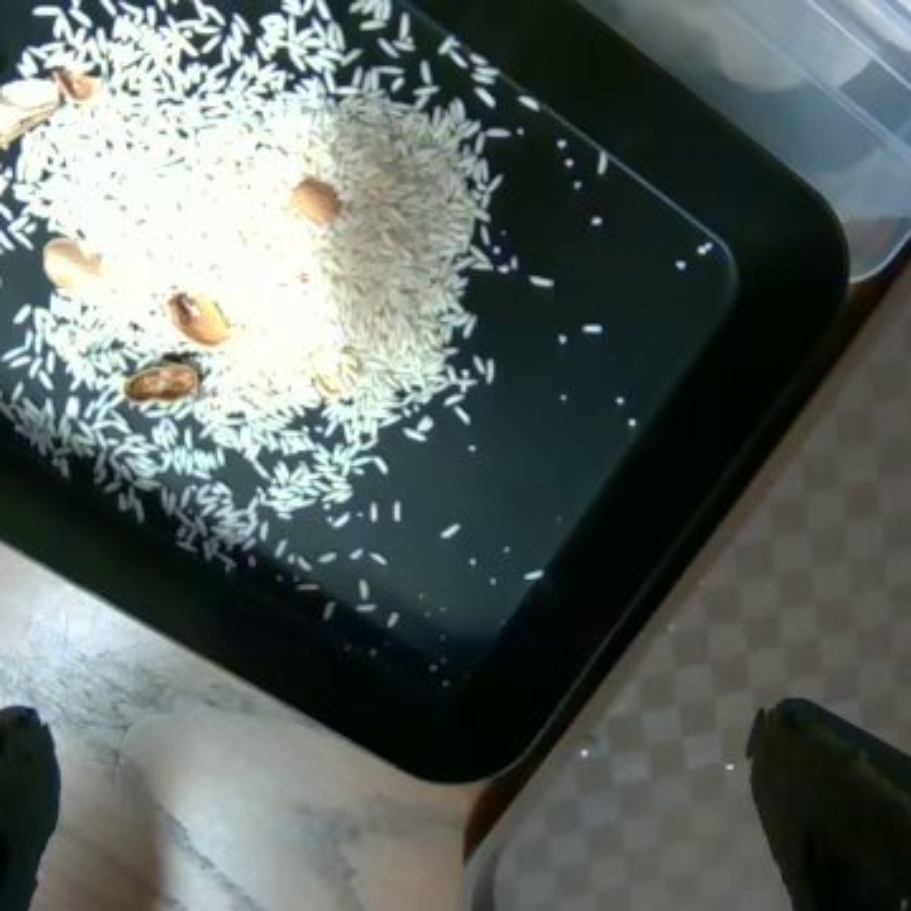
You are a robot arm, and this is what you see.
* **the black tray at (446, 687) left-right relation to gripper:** Right.
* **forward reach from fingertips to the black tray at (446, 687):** 132mm.
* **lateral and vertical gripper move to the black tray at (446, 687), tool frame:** Right: 16mm and down: 108mm.
